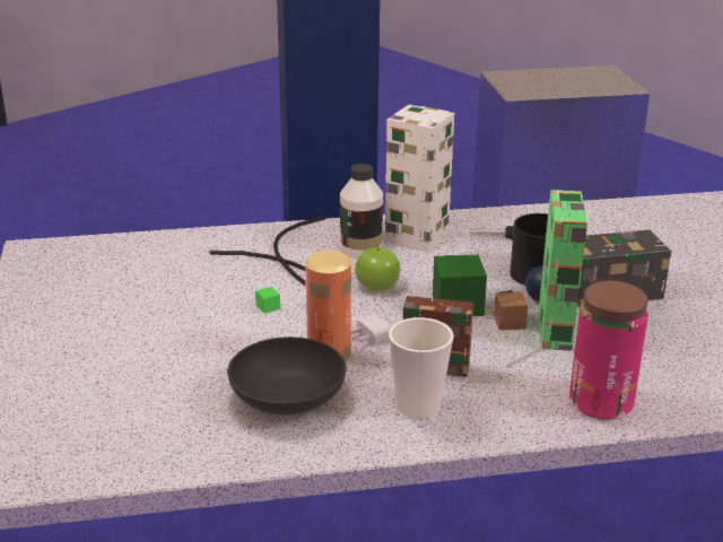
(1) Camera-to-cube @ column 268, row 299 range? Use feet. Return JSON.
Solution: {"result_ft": 4.4}
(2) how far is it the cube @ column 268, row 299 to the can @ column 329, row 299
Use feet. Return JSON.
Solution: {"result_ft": 0.6}
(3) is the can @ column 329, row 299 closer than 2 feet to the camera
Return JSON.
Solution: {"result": false}
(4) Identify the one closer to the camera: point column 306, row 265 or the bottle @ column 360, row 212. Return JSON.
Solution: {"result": "point column 306, row 265"}
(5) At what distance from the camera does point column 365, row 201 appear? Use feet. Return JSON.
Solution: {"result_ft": 4.8}
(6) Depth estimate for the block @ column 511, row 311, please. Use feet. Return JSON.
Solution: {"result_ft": 4.3}
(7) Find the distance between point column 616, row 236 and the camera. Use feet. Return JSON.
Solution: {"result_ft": 4.6}
